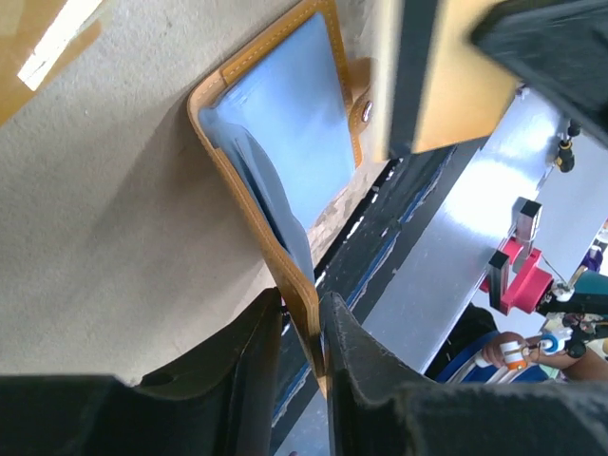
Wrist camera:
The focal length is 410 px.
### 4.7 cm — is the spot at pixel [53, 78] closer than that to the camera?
No

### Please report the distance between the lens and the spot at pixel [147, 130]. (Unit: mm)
Maybe 136 mm.

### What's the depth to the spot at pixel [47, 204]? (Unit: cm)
12.3 cm or so.

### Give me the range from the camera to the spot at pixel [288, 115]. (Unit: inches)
That's 6.7 in.

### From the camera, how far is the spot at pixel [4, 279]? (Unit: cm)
Roughly 12.5 cm.

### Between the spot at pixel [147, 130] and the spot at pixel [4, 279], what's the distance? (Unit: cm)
Roughly 6.2 cm in a straight line.

